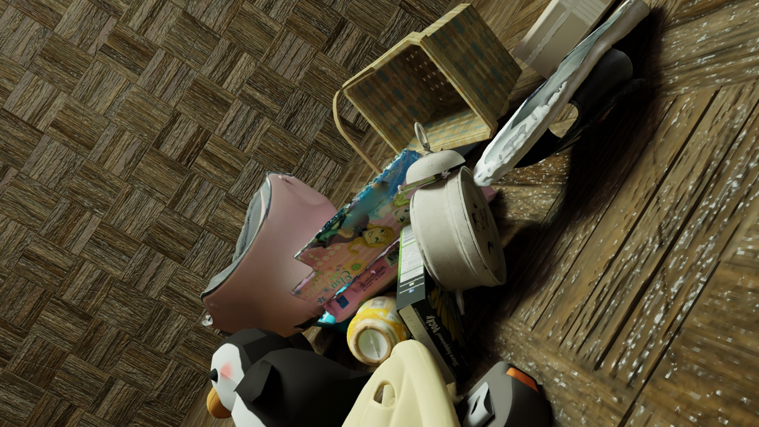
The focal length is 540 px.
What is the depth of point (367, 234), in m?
0.559
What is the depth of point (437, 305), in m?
0.471
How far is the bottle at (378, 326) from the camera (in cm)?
59.4
